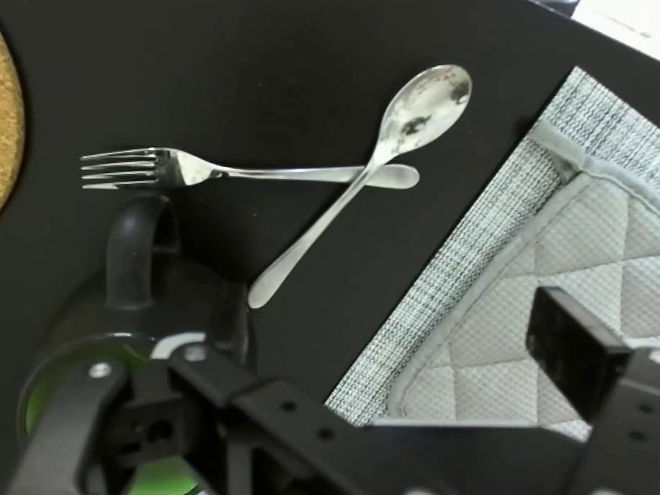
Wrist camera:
Which is further off, the surface at (147,478) or the surface at (287,150)? Answer: surface at (287,150)
Could you check if the fork seen at (184,168) is closer to the camera than 50 centimetres? Answer: yes
distance camera the spoon seen at (421,114)
Give it in centimetres. Roughly is fine. Digits only. Answer: 28
Which one is more distant from the lens: the surface at (452,426) or the surface at (646,119)? Answer: surface at (646,119)
quick q: the surface at (485,186) under 20 centimetres from the cam? Answer: no
What's the length of the vector from the spoon seen at (421,114) to the fork seen at (184,168) (centimetres)? Roughly is fine. Digits only. Answer: 13
